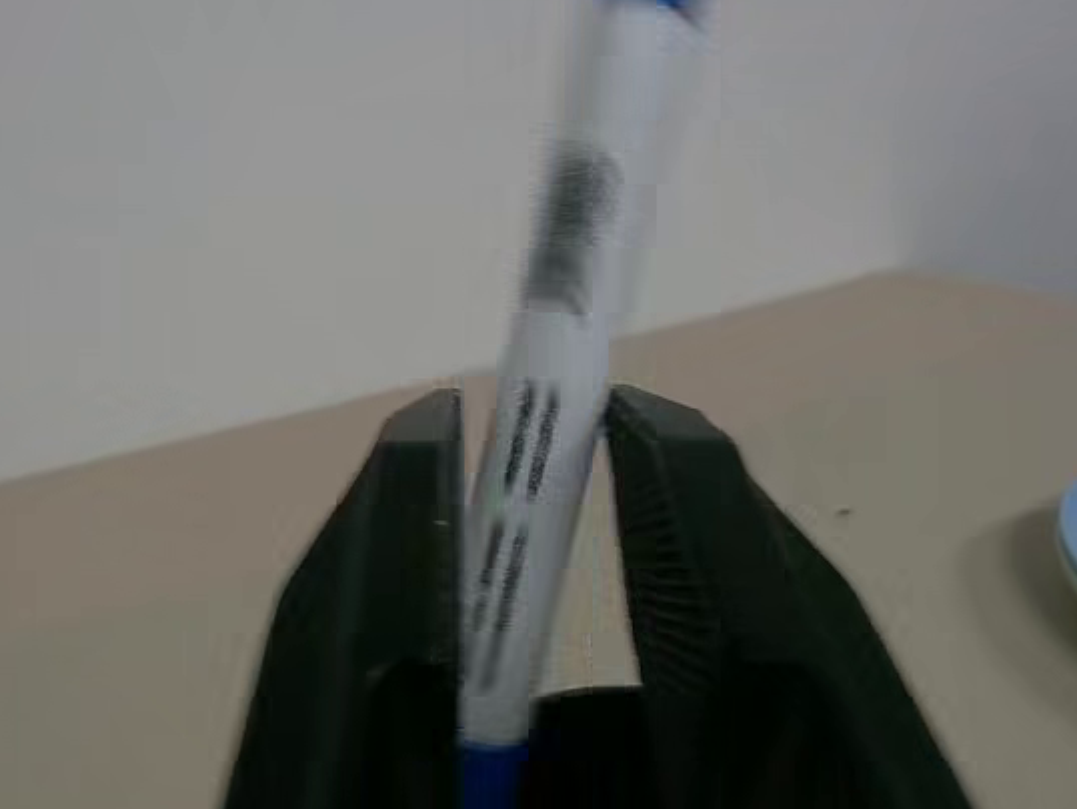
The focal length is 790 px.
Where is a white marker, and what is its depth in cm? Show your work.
Pixel: (635, 45)
Opposite edges: (501, 371), (606, 394)
Span in the image = √((606 − 501)² + (394 − 371)²) = 107 px
Real span ≈ 1.3 cm
Depth = focal length × real span / span in the image = 790 × 1.3 / 107 = 9.6 cm
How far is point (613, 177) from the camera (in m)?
0.093
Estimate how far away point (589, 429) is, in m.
0.097
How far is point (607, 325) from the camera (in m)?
0.096
